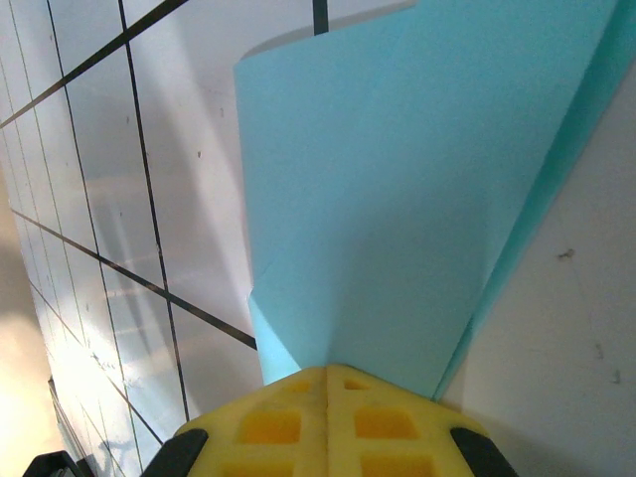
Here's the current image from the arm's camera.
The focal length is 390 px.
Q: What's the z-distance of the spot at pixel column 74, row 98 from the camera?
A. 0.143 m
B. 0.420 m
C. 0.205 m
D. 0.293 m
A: C
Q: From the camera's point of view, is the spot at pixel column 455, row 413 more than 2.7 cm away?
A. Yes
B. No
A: A
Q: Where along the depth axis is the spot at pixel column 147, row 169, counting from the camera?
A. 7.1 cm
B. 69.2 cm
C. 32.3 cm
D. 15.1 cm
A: D
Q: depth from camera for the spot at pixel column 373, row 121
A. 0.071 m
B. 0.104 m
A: A
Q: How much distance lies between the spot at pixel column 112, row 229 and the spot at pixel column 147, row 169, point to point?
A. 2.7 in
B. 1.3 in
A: A
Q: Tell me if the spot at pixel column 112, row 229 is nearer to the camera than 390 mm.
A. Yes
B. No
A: A
